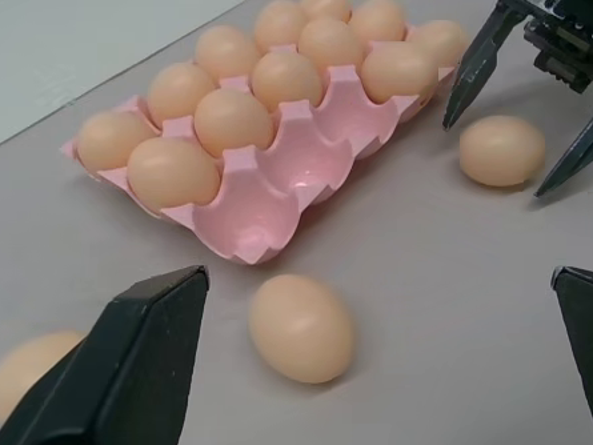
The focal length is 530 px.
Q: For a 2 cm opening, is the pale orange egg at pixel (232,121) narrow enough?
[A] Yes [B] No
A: [B]
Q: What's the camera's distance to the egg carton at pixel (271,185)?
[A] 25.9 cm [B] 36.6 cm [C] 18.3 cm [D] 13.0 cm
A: [A]
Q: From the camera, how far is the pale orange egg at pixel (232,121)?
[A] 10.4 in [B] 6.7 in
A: [A]
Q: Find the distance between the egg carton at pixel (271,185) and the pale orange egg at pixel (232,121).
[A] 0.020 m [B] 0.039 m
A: [B]
